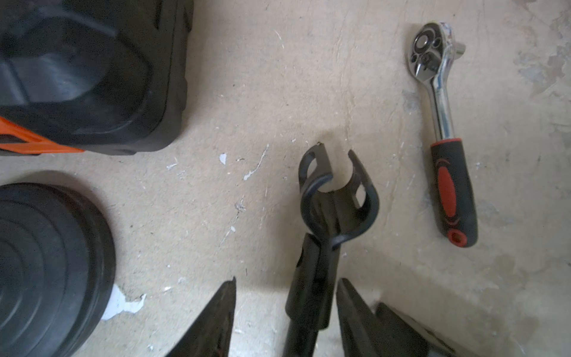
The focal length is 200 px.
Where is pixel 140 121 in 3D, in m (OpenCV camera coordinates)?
(-0.072, -0.027, 0.100)

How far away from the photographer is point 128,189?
0.141 metres

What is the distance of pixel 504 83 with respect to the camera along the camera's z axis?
16.6cm

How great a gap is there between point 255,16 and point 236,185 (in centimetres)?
13.5

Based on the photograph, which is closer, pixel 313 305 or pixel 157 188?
pixel 313 305

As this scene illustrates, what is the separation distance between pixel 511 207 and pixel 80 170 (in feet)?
1.029

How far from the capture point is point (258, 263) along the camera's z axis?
0.135 metres

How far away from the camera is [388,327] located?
116mm

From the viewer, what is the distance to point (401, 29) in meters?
0.172

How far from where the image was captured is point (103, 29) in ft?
0.262

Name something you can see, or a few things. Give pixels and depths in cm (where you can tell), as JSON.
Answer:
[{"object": "ratchet", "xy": [444, 124], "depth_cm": 14.1}, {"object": "forked clip", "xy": [338, 194]}, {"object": "black pole", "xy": [309, 296], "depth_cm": 10.1}]

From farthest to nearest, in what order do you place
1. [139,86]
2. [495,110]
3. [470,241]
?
[495,110], [470,241], [139,86]

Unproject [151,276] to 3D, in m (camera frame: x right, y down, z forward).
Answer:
(-0.087, 0.060, 0.131)

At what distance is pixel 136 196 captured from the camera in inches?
5.51

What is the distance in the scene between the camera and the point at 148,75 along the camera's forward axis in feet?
0.319

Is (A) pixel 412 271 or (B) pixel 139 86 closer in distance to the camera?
(B) pixel 139 86

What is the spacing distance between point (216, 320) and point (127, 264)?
10.3cm

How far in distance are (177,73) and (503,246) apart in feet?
0.812
